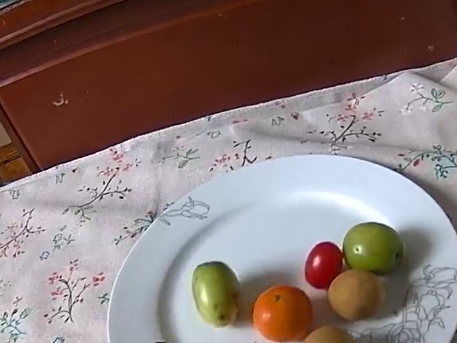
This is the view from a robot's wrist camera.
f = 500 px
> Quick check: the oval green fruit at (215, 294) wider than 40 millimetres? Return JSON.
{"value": false}
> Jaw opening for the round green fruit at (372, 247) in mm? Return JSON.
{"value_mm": 33}
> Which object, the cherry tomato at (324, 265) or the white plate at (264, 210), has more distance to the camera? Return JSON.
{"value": "white plate"}
